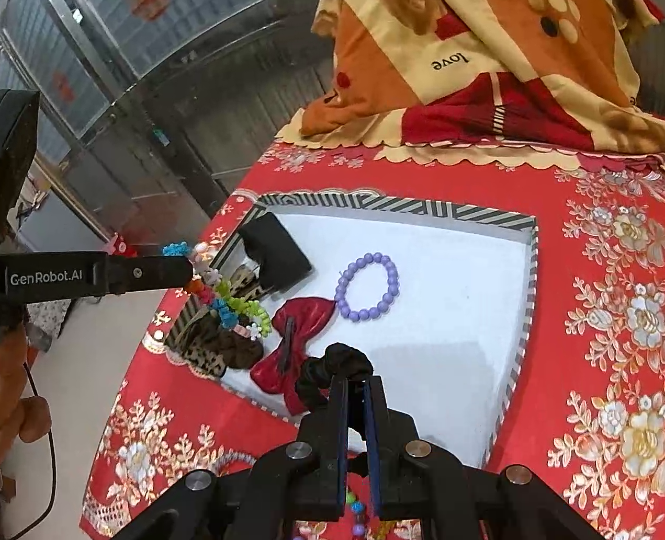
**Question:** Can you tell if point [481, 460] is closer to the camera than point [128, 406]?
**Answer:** Yep.

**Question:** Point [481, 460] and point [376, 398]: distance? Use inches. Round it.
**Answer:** 5 inches.

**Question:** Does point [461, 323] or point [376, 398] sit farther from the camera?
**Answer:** Point [461, 323].

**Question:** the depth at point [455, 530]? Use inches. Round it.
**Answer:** 2 inches.

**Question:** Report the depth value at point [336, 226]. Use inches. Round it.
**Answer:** 15 inches.

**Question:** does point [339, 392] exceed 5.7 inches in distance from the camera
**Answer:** Nope.

